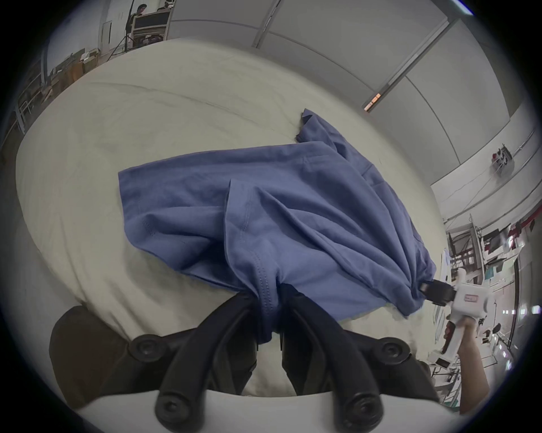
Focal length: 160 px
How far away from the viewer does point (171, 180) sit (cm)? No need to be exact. ~14 centimetres
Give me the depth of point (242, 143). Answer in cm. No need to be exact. ~20 centimetres
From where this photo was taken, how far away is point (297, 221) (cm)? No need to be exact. ~15 centimetres
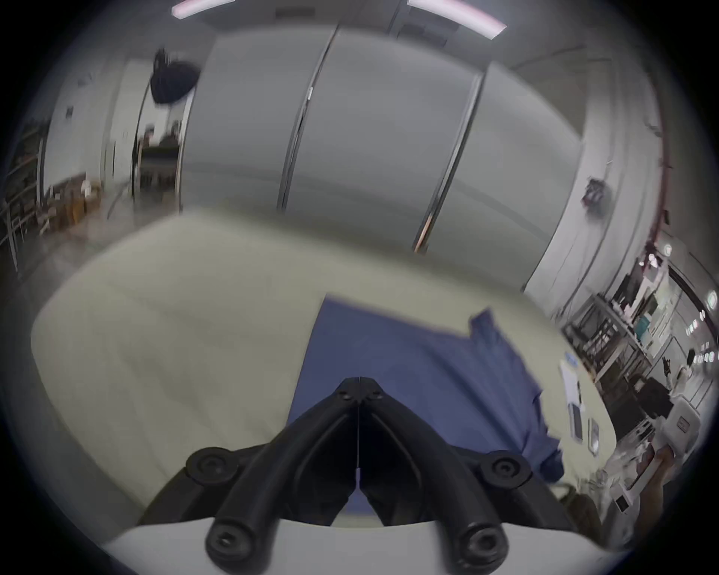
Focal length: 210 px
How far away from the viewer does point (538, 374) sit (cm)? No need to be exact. ~48 centimetres
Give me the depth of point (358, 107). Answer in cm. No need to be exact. ~101 centimetres
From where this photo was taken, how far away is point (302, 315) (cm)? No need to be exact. ~44 centimetres
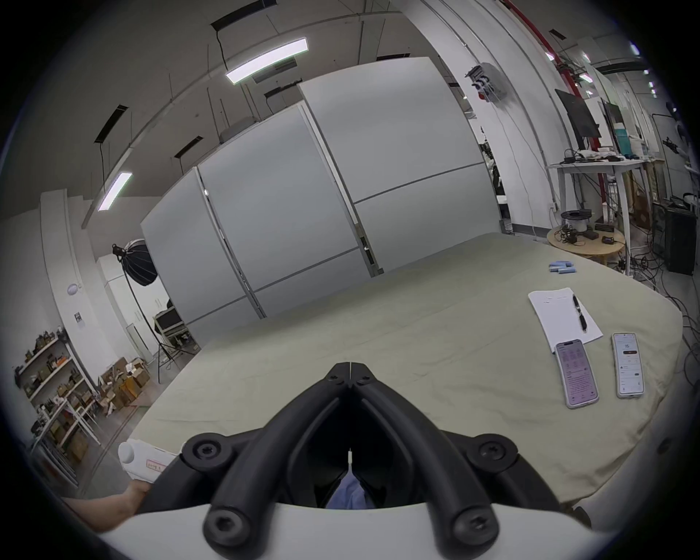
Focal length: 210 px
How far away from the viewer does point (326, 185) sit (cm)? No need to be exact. ~137 centimetres
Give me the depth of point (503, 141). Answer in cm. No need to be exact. ~146 centimetres
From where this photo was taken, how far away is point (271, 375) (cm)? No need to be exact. ~62 centimetres
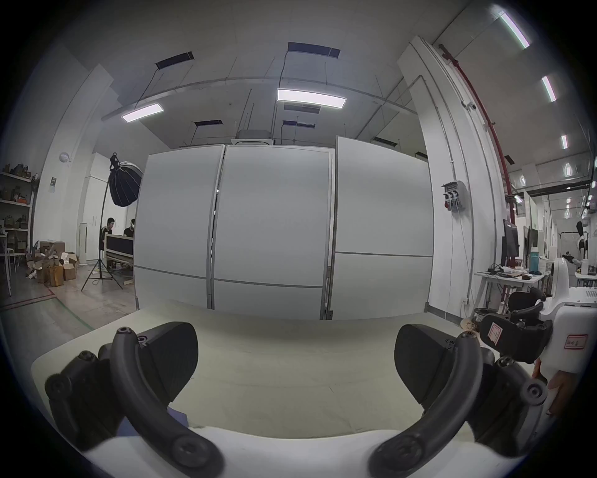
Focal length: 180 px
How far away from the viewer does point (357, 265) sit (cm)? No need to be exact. ~147 centimetres
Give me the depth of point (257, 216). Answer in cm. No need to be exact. ~143 centimetres
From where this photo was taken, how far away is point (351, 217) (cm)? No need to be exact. ~148 centimetres
